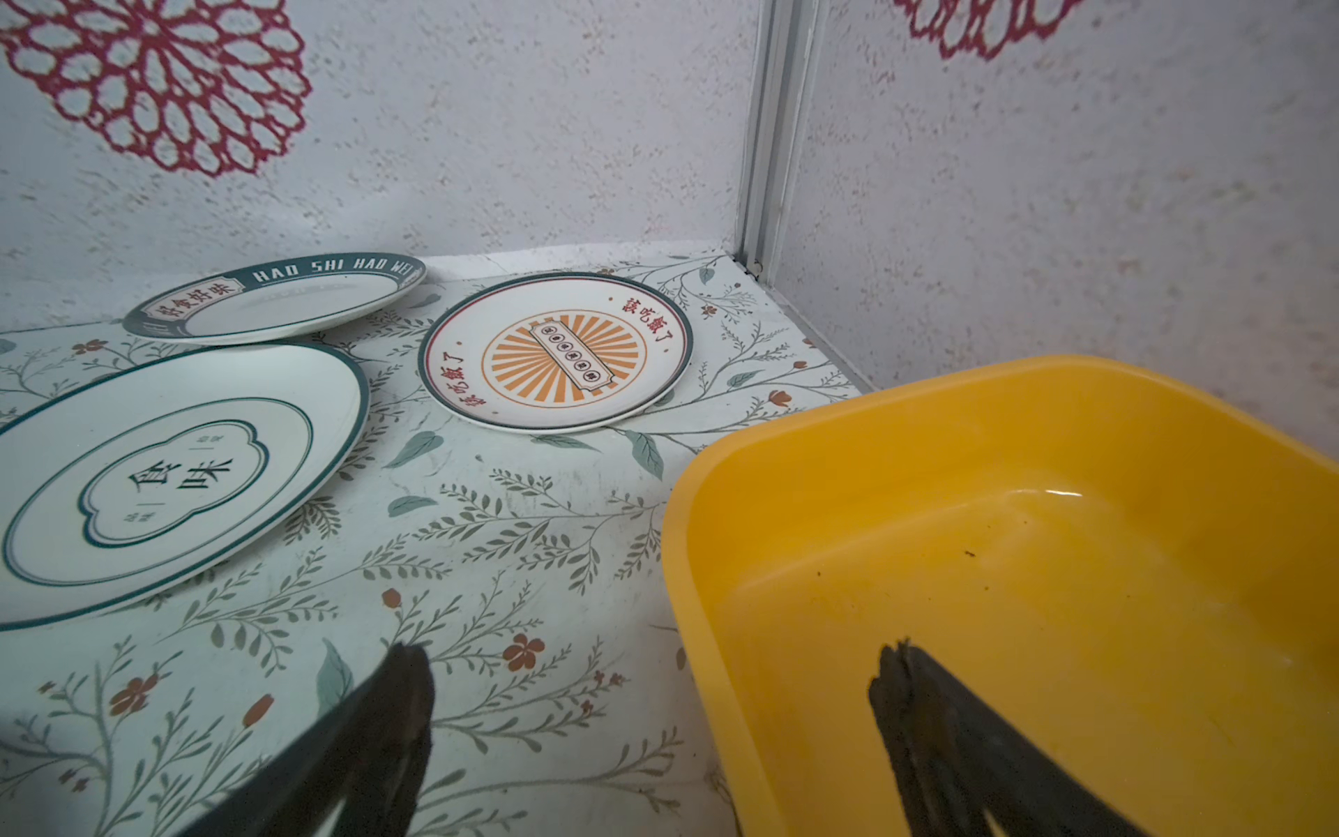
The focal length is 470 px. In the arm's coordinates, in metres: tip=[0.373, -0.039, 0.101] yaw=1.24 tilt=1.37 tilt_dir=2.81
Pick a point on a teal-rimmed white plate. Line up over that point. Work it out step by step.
Teal-rimmed white plate: at (290, 298)
Spot straight below the gripper: (659, 812)
Gap right in the picture ~ -0.294 m
Gap up in the picture ~ 0.303 m
Picture right, in the arm's axes = (cos(yaw), sin(yaw)) = (cos(1.24), sin(1.24)) = (0.325, 0.946)
Picture up, in the arm's axes = (-sin(yaw), cos(yaw)) = (-0.946, 0.325)
Move = gap right * picture right + gap up * picture up = -0.294 * (0.325, 0.946) + 0.303 * (-0.946, 0.325) = (-0.382, -0.180) m
Goal = tip + move = (0.373, -0.039) + (-0.382, -0.180) = (-0.009, -0.219) m
Distance to move = sqrt((-0.382)**2 + (-0.180)**2) = 0.422 m
Lined up before moving (within 0.02 m)? 0.422 >= 0.02, so no
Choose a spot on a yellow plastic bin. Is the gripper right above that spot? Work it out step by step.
Yellow plastic bin: at (1048, 515)
Spot straight below the gripper: (659, 812)
Gap right in the picture ~ 0.189 m
Gap up in the picture ~ 0.104 m
Picture right, in the arm's axes = (cos(yaw), sin(yaw)) = (cos(1.24), sin(1.24)) = (0.325, 0.946)
Picture up, in the arm's axes = (-sin(yaw), cos(yaw)) = (-0.946, 0.325)
Move = gap right * picture right + gap up * picture up = 0.189 * (0.325, 0.946) + 0.104 * (-0.946, 0.325) = (-0.037, 0.213) m
Goal = tip + move = (0.373, -0.039) + (-0.037, 0.213) = (0.336, 0.174) m
Distance to move = sqrt((-0.037)**2 + 0.213**2) = 0.216 m
Lined up (within 0.02 m)? 0.216 >= 0.02, so no
